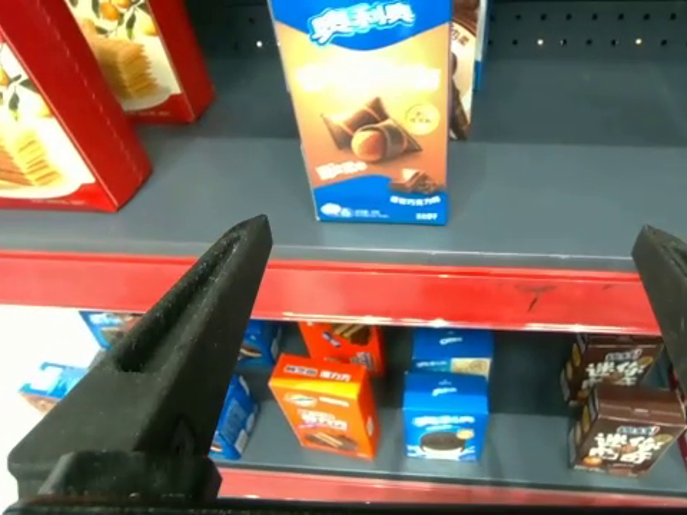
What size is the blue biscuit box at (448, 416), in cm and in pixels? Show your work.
Real size: about 9.7 cm
Edge pixels: (404, 416), (487, 416)
Size in the image = 487 - 404 = 83 px
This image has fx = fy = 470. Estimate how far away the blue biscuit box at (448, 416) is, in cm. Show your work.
Distance from the camera = focal length * real size / size in the image = 470 * 9.7 / 83 = 54.9 cm
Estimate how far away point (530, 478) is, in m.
0.599
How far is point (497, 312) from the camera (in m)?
0.303
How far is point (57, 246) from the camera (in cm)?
32.3
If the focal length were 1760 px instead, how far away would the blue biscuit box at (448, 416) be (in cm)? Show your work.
Distance from the camera = focal length * real size / size in the image = 1760 * 9.7 / 83 = 205.7 cm
